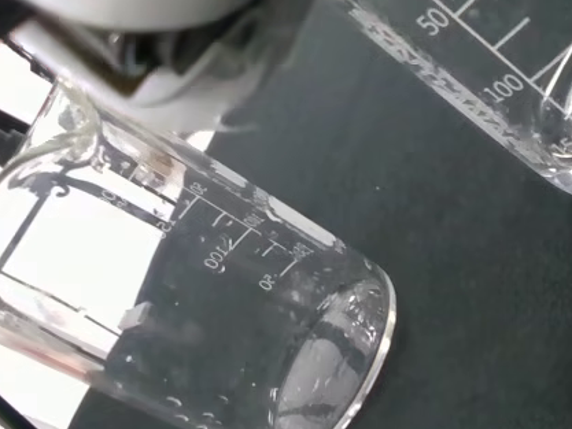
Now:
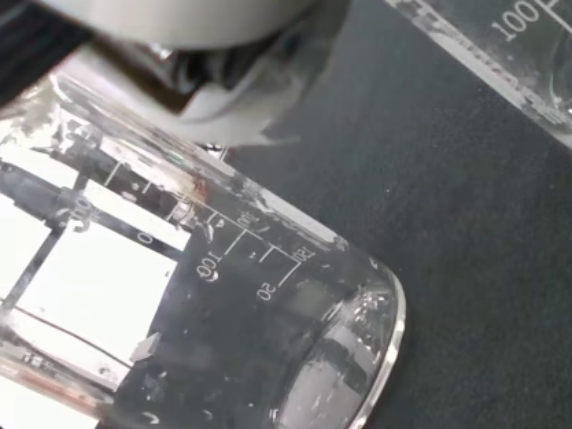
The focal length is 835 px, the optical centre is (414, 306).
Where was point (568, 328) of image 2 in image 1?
[538, 339]
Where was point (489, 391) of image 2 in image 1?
[470, 388]
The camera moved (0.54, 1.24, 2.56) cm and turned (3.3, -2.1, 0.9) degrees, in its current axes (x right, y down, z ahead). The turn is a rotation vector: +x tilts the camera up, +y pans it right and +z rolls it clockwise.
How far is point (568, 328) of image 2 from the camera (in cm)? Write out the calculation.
In image 1: (538, 339)
Lens distortion: small
Without the rotation = (538, 339) rotated by (-3.3, 2.1, -0.9) degrees = (571, 385)
Disparity in y = 385 − 328 = 57 px
Pixels from centre = 385 − 306 = 79 px
Depth = (focal length × move down − pixels from centre × move ahead) / disparity = (835 × 1.24 − 79 × 2.56) / 57 = (1035.4 − 202.24) / 57 = 833.16 / 57 = 14.6 cm
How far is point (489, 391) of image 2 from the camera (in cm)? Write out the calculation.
In image 1: (470, 388)
Lens distortion: small
Without the rotation = (470, 388) rotated by (-3.3, 2.1, -0.9) degrees = (503, 436)
Disparity in y = 436 − 391 = 45 px
Pixels from centre = 436 − 306 = 130 px
Depth = (focal length × move down − pixels from centre × move ahead) / disparity = (835 × 1.24 − 130 × 2.56) / 45 = (1035.4 − 332.8) / 45 = 702.6 / 45 = 15.6 cm
